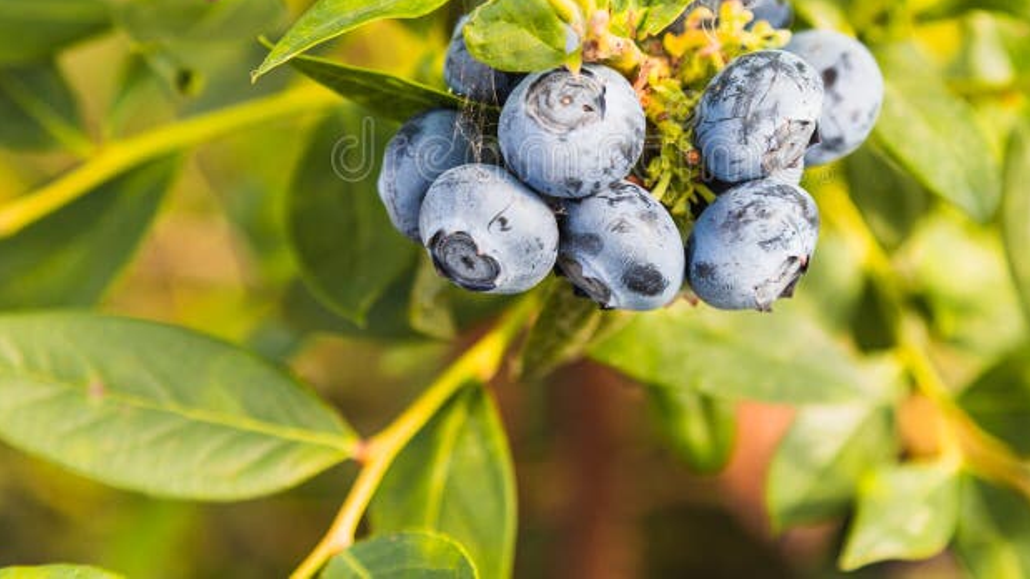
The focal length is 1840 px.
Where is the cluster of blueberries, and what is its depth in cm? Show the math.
Position in the image: (594, 163)
Edge pixels: (390, 213), (869, 128)
Size in the image = sqrt((869 - 390)^2 + (213 - 128)^2) = 486 px
Physical size: about 4.8 cm
Depth = focal length * physical size / size in the image = 1840 * 4.8 / 486 = 18.2 cm
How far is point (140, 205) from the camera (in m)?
0.271
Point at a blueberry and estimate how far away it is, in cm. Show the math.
Position in the image: (571, 130)
Edge pixels: (500, 147), (641, 115)
Size in the image = sqrt((641 - 500)^2 + (147 - 115)^2) = 145 px
Physical size: about 1.4 cm
Depth = focal length * physical size / size in the image = 1840 * 1.4 / 145 = 17.8 cm
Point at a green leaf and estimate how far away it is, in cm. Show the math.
Position in the image: (742, 356)
Edge pixels: (596, 343), (889, 373)
Size in the image = sqrt((889 - 596)^2 + (373 - 343)^2) = 295 px
Physical size: about 3.8 cm
Depth = focal length * physical size / size in the image = 1840 * 3.8 / 295 = 23.7 cm
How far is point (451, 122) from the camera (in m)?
0.190
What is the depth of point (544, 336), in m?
0.214
